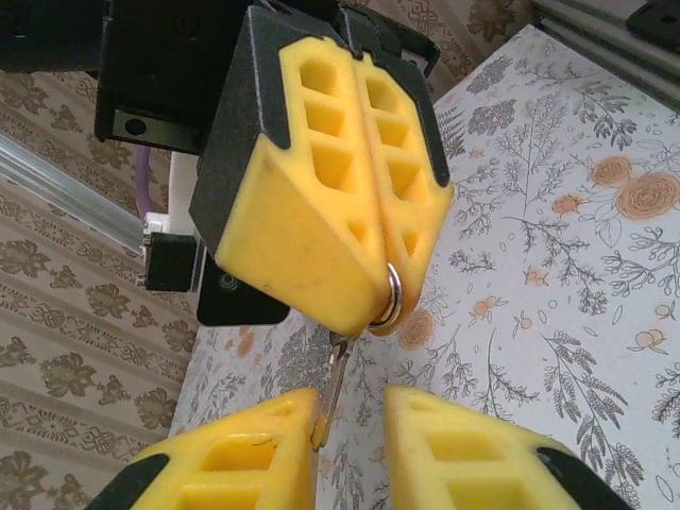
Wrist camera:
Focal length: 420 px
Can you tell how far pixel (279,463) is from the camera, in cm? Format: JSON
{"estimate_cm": 6.3}
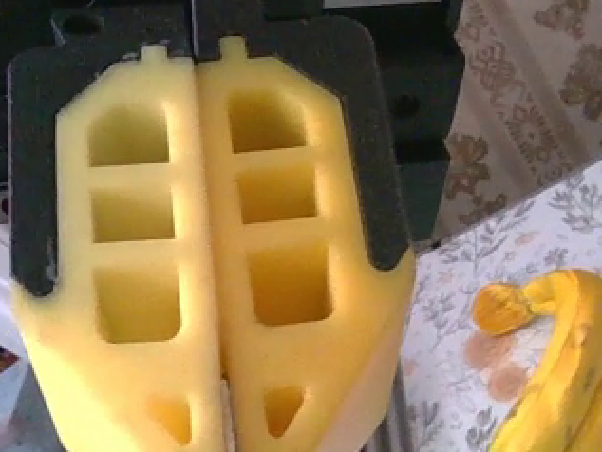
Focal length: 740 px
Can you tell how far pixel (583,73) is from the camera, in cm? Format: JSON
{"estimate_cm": 66.4}
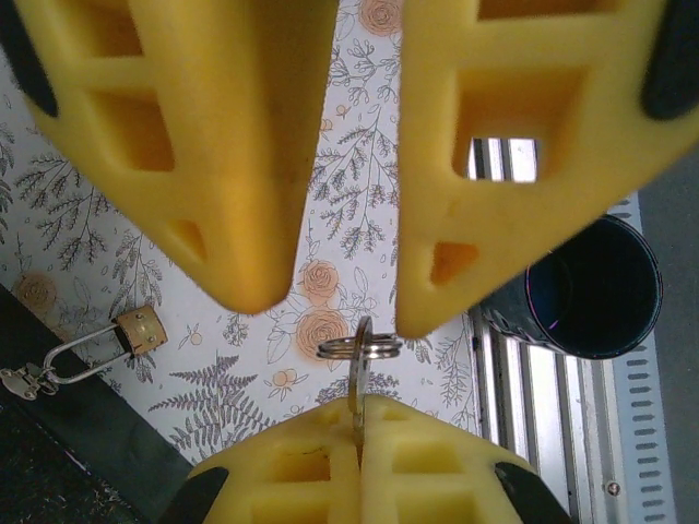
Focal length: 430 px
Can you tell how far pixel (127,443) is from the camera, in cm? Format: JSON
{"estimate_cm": 25.6}
